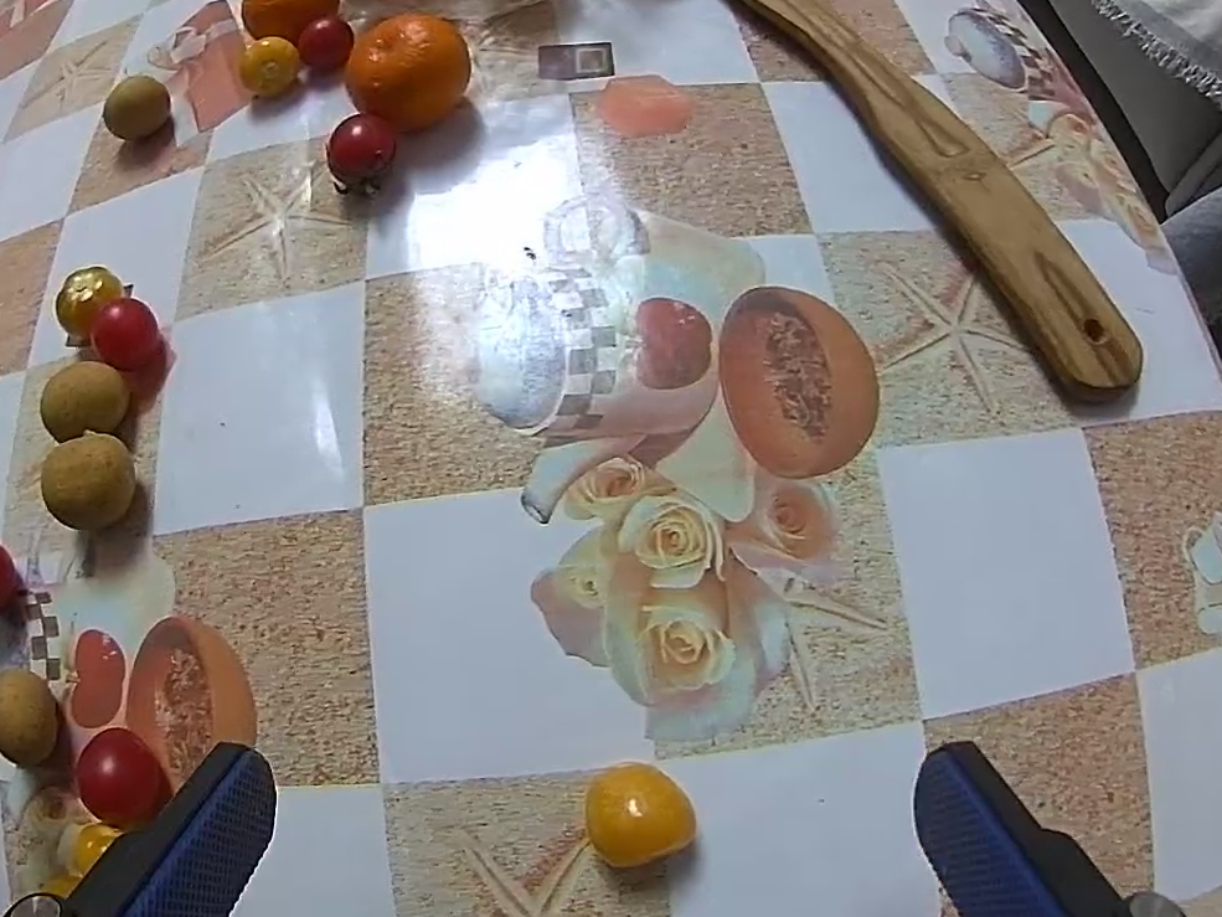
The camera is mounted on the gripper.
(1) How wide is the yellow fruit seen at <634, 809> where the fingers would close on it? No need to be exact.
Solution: Somewhere near 21 mm.
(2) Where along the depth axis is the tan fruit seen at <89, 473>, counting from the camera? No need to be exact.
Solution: That's 164 mm.
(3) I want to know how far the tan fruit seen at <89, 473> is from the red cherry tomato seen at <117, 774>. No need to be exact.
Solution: Just about 76 mm.
